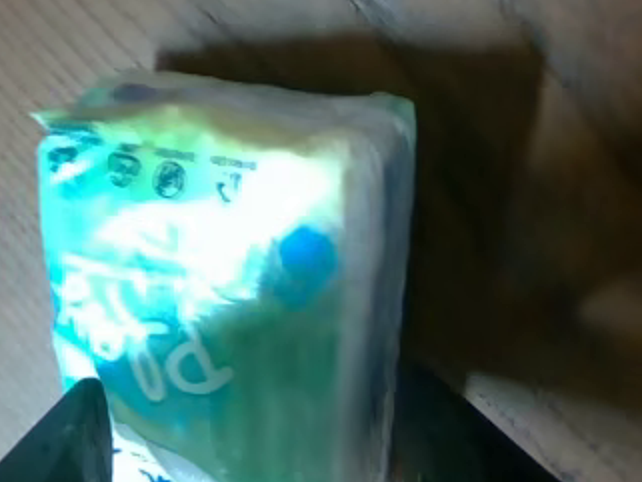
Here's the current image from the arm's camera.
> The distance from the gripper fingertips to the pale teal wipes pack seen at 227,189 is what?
about 1.6 in
